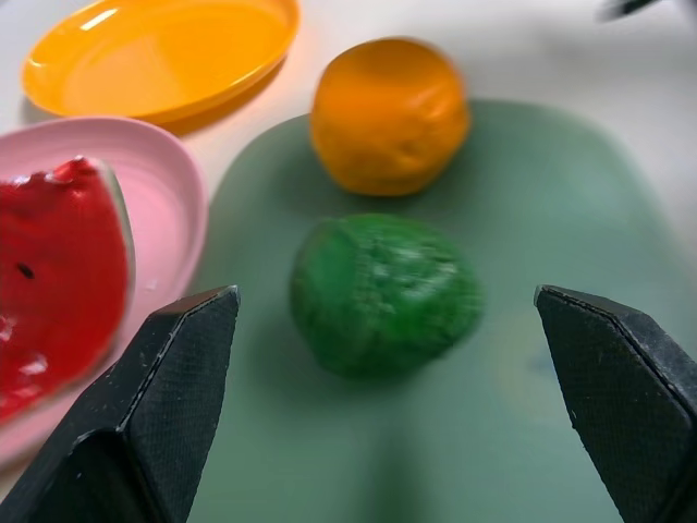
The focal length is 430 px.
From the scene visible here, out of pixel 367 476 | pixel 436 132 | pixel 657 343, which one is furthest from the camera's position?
pixel 436 132

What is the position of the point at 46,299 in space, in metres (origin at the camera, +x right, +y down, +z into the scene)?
(-0.109, 0.013, 0.153)

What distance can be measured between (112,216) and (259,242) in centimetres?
6.6

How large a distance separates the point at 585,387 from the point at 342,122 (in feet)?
0.433

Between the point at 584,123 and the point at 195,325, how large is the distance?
0.229 m

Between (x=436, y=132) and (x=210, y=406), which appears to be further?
(x=436, y=132)

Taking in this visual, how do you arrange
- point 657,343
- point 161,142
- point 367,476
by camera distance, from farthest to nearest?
point 161,142 → point 367,476 → point 657,343

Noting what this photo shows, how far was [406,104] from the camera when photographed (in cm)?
16.7

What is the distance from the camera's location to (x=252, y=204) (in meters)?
0.217

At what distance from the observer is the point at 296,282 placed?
0.448ft

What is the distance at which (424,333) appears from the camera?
12.6 cm

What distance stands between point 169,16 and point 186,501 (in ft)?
1.314

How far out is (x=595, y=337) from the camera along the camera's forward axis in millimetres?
77

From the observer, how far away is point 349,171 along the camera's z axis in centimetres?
18.5

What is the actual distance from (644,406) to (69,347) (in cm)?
17.8

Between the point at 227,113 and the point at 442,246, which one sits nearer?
the point at 442,246

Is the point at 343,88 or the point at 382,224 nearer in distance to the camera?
the point at 382,224

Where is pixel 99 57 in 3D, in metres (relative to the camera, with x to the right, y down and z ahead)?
(-0.194, -0.161, 0.332)

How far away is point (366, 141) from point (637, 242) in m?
0.121

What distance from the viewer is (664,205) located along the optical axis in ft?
0.620

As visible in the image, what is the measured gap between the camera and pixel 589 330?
79mm

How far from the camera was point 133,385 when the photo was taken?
0.200ft

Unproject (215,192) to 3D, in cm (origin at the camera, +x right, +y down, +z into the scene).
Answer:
(-7.0, -3.7, 22.7)
